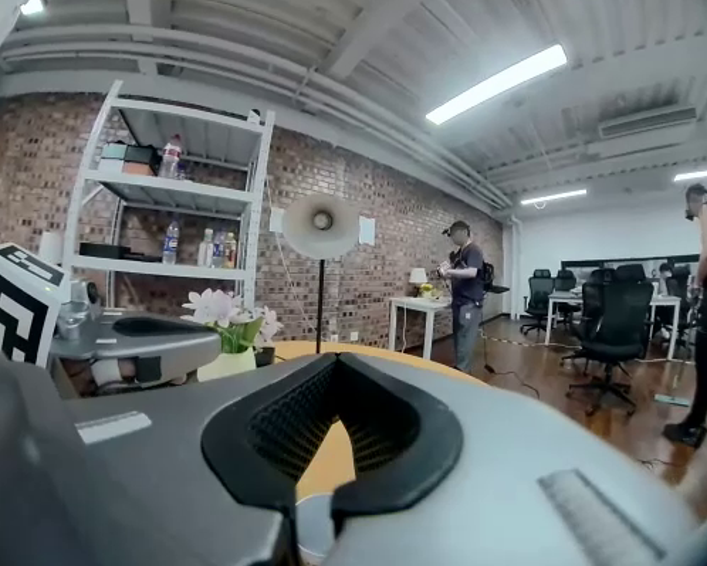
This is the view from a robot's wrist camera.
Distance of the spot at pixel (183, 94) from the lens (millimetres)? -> 1048 millimetres.
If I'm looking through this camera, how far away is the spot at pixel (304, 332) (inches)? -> It's about 75 inches away.
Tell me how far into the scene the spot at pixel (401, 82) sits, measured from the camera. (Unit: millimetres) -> 1572 millimetres.
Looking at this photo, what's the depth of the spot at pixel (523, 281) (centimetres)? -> The camera is 408 centimetres from the spot at pixel (523, 281).
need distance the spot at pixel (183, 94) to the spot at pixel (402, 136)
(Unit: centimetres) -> ~217 centimetres
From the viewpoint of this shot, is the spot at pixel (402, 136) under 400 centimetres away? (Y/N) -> Y
